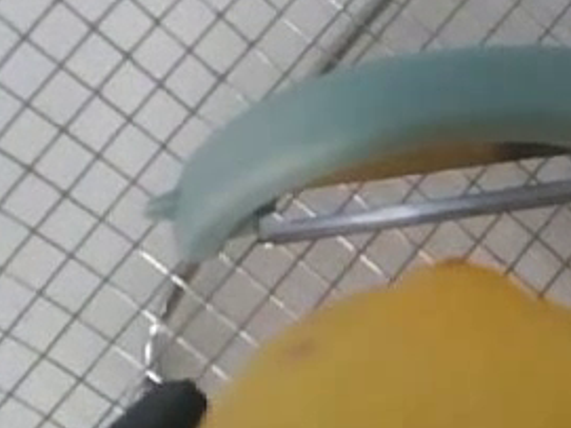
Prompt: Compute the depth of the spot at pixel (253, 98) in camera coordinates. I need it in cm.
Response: 14.9 centimeters, roughly.

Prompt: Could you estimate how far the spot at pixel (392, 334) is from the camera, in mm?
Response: The spot at pixel (392, 334) sits about 95 millimeters away.

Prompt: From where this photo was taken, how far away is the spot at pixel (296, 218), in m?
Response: Its depth is about 0.147 meters.

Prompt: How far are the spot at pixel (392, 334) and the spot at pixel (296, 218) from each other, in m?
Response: Approximately 0.054 meters.

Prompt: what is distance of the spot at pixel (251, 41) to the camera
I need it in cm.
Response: Around 14.7 centimeters.

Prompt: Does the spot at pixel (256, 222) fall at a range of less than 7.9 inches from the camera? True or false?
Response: True

